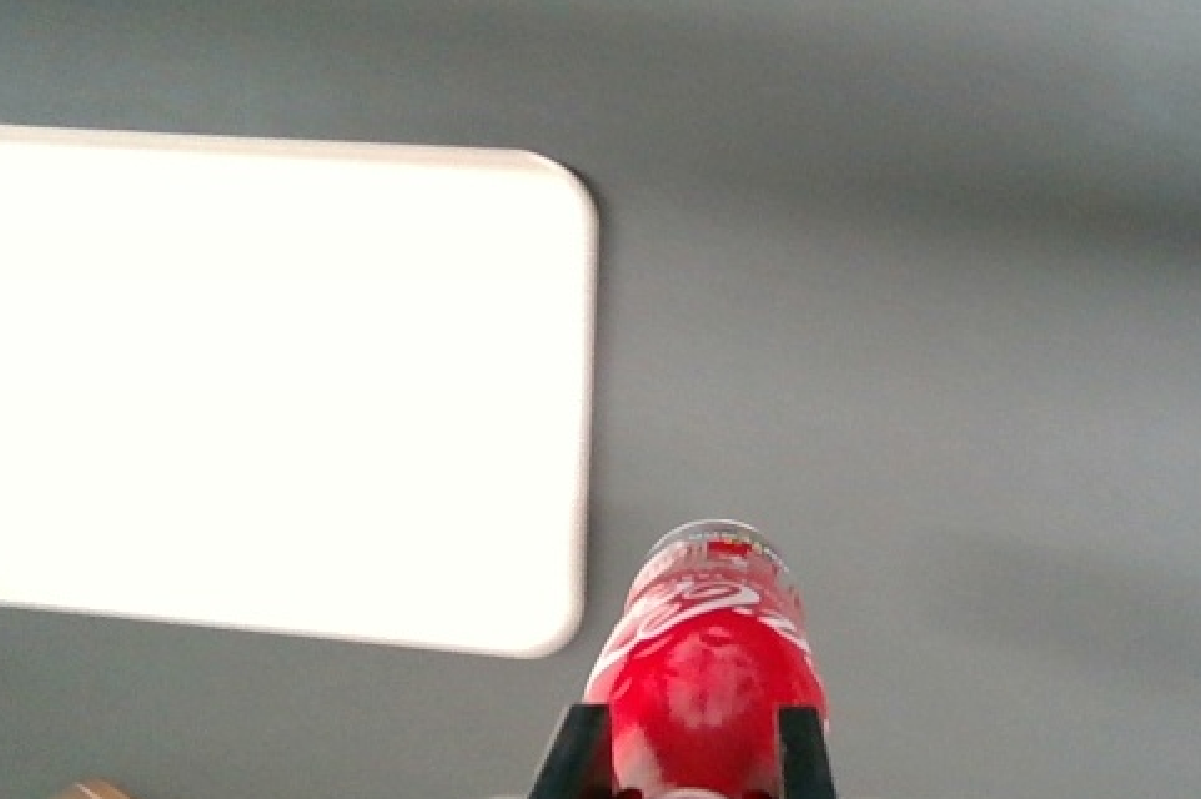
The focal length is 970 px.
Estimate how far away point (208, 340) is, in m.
0.518
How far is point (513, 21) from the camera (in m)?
0.487
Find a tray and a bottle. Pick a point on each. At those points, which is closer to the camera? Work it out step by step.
Tray: pixel (253, 393), depth ~ 51.9 cm
Bottle: pixel (697, 695), depth ~ 15.8 cm
Comparison: 15.8 < 51.9
Answer: bottle
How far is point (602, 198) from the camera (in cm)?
49.3
